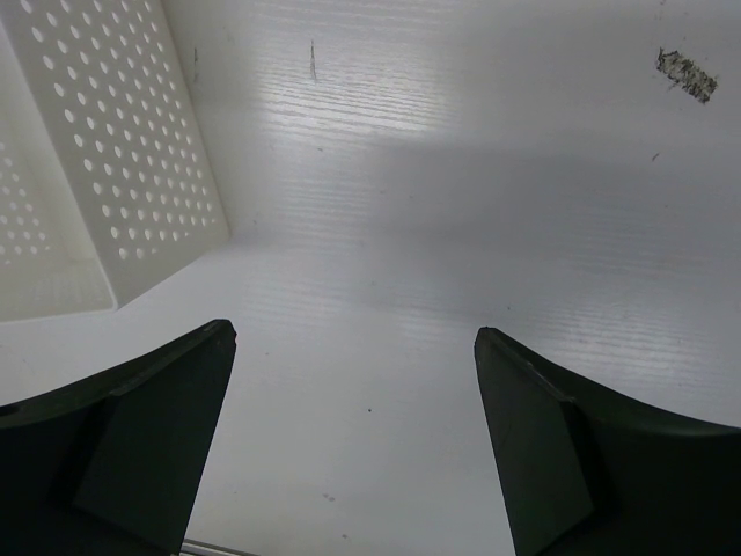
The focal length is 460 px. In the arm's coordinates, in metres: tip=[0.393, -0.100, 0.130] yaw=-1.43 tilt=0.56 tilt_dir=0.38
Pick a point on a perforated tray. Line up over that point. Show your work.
Perforated tray: pixel (105, 152)
Where the gripper would land: (391, 243)
Offset right in the picture ≈ -0.111 m
Offset up in the picture ≈ 0.054 m
Picture right, in the arm's axes = (cos(yaw), sin(yaw)) = (cos(-1.43), sin(-1.43)) = (0.140, -0.990)
Picture up, in the arm's axes = (-sin(yaw), cos(yaw)) = (0.990, 0.140)
Move = offset right · picture right + offset up · picture up = -0.111 · (0.140, -0.990) + 0.054 · (0.990, 0.140) = (0.038, 0.117) m
Goal = tip + move = (0.393, -0.100) + (0.038, 0.117) = (0.431, 0.017) m
Length of the move = √(0.038² + 0.117²) = 0.123 m
Lined up already (within 0.02 m)? 0.123 ≥ 0.02, so no
